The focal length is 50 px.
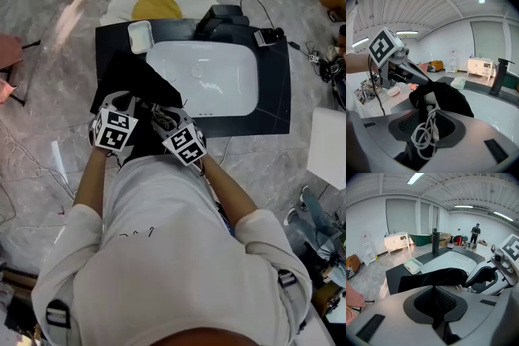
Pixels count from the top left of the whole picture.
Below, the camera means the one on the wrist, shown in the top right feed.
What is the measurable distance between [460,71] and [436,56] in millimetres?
1832

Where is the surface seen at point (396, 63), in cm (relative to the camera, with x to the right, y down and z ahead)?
(-8.1, -5.2, 9.3)

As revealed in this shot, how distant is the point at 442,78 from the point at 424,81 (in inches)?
12.51

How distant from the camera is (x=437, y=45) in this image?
272.9cm

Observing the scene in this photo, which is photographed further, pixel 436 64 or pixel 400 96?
pixel 436 64

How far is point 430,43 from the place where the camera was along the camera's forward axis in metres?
2.904

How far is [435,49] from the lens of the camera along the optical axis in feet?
9.731

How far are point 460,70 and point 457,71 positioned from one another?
169mm

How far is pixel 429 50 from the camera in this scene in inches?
130.30

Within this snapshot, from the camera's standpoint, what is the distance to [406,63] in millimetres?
129

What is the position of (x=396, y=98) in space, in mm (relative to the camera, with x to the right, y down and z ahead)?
(-1334, 446, 1617)

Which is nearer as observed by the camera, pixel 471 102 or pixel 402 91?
pixel 471 102

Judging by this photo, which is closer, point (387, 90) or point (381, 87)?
point (381, 87)

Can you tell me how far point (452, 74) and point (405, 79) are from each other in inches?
105.15

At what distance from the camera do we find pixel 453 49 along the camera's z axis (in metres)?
2.290

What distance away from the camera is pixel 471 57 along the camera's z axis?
1859 mm

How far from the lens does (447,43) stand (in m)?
2.291
